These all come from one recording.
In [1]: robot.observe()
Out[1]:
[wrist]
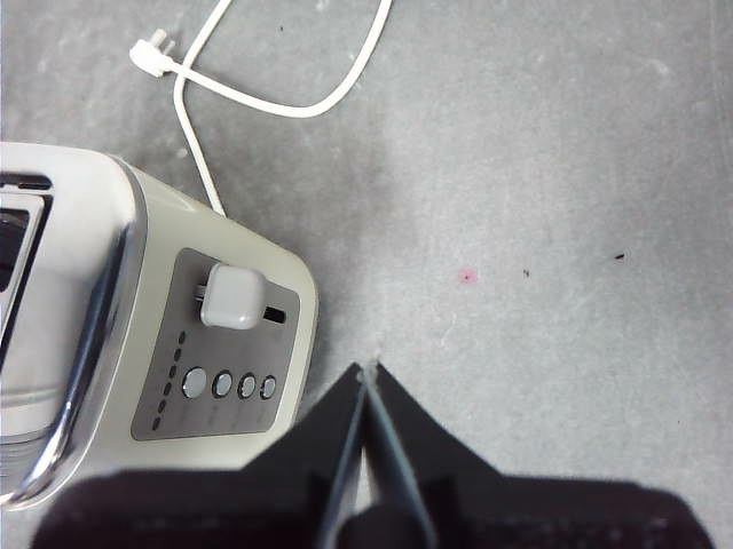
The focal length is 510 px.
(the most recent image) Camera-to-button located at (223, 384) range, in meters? About 0.257 meters.
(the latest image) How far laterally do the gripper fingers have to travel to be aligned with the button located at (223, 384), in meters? Left 0.075 meters.
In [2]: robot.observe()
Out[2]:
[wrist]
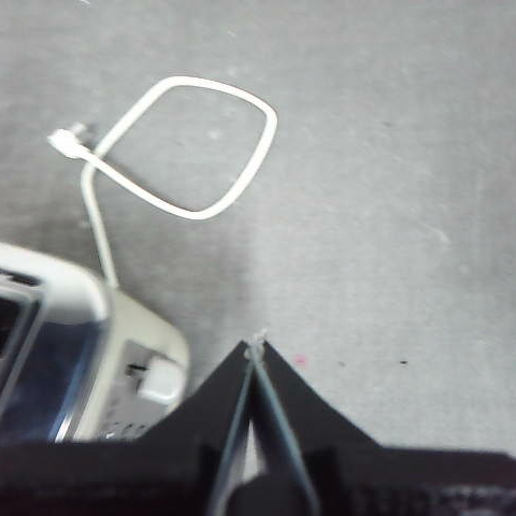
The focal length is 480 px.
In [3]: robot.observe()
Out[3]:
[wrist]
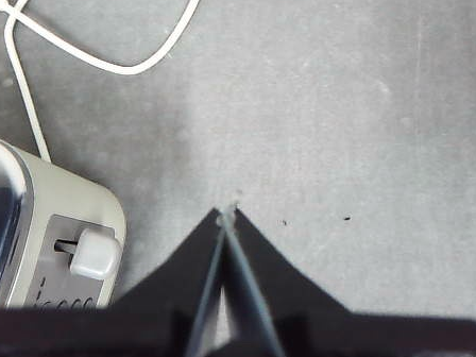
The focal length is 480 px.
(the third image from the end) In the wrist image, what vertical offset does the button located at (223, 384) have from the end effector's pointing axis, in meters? Down 0.073 meters.
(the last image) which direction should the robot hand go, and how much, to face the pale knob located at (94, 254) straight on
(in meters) Left 0.081 meters and down 0.098 meters.
